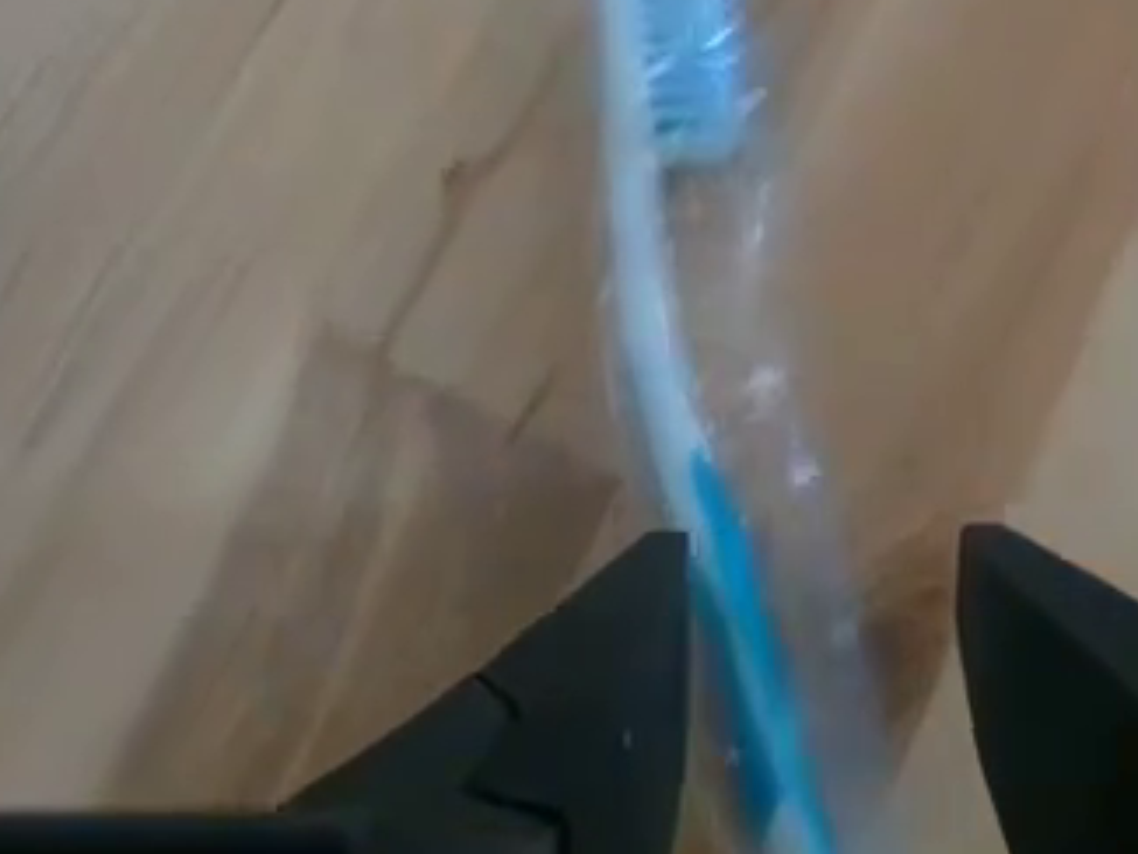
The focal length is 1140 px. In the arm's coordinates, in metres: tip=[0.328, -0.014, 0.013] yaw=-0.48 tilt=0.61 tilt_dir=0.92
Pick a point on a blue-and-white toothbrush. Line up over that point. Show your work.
Blue-and-white toothbrush: pixel (674, 404)
Going straight down, the gripper lands at: (795, 573)
Offset right in the image ≈ -0.015 m
Offset up in the image ≈ 0.019 m
Image right, in the arm's axes = (cos(yaw), sin(yaw)) = (cos(-0.48), sin(-0.48)) = (0.887, -0.462)
Image up, in the arm's axes = (-sin(yaw), cos(yaw)) = (0.462, 0.887)
Move = offset right × image right + offset up × image up = -0.015 × (0.887, -0.462) + 0.019 × (0.462, 0.887) = (-0.005, 0.024) m
Target = tip + move = (0.328, -0.014) + (-0.005, 0.024) = (0.323, 0.010) m
Length of the move = √((-0.005)² + 0.024²) = 0.025 m
Lined up before the move (within 0.02 m)? 0.025 ≥ 0.02, so no
